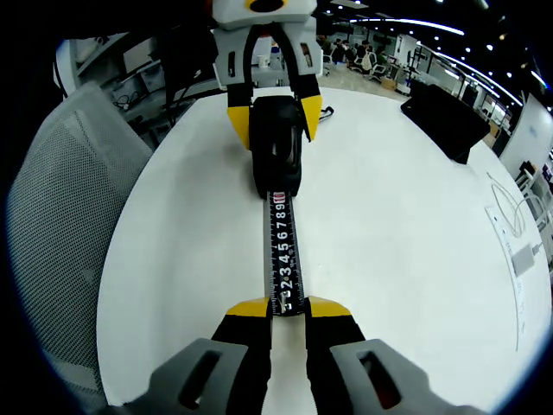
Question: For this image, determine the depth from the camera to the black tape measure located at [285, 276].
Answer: Around 0.124 metres

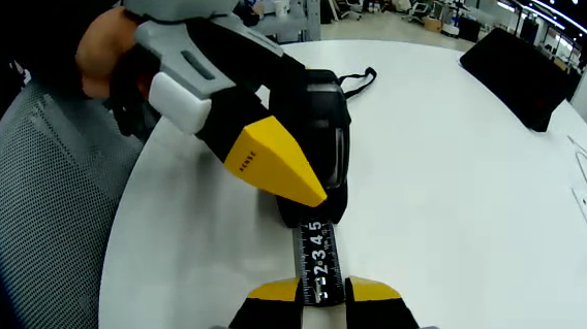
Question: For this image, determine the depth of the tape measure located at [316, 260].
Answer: Around 0.117 metres

